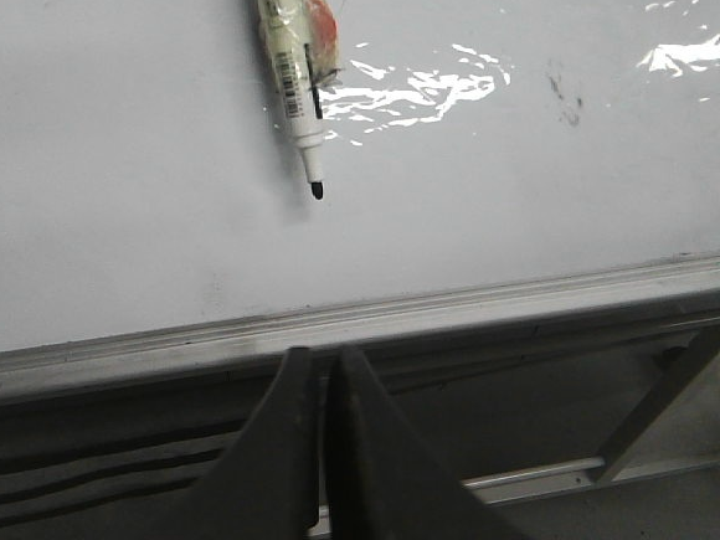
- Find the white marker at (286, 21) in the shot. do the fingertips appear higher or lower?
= Lower
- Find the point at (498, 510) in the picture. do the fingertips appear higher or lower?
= Higher
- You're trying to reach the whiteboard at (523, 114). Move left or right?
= right
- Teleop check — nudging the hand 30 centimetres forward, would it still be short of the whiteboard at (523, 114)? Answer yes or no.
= No
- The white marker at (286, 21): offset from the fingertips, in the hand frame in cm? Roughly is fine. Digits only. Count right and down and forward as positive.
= -1, -6, +13
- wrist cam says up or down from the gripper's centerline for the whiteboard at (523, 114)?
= up
